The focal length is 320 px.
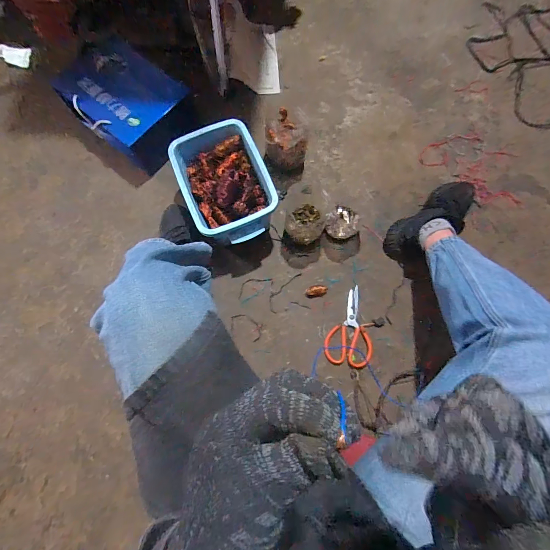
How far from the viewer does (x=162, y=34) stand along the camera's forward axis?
877mm

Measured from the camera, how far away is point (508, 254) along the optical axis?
2.896ft

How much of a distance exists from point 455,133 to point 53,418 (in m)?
1.26

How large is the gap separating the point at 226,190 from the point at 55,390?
0.62m

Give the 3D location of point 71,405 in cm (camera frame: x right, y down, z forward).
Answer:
(-48.1, 30.9, 75.9)

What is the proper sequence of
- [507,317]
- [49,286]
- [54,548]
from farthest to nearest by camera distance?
[49,286], [54,548], [507,317]

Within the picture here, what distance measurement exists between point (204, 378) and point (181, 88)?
2.693 ft

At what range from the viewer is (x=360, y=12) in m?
1.03

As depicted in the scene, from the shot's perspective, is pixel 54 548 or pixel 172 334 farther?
pixel 54 548

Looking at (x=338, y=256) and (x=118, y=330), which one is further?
(x=338, y=256)

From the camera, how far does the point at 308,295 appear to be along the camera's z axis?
82.4 cm

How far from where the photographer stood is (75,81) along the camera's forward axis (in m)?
0.83

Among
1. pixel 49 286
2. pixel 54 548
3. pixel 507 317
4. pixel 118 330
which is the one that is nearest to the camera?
pixel 118 330

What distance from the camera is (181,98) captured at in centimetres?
86.4

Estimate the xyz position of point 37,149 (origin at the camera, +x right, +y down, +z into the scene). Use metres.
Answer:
(-0.711, -0.375, 0.963)

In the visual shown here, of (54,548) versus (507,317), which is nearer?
(507,317)

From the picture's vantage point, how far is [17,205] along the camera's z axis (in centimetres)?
93.9

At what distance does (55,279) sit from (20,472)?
0.45m

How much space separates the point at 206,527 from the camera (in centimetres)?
17.2

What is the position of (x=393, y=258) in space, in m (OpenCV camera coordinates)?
(0.307, -0.042, 0.835)

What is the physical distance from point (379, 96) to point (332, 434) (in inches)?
40.48

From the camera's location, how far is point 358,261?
33.61 inches

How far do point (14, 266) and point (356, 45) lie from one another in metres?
1.22
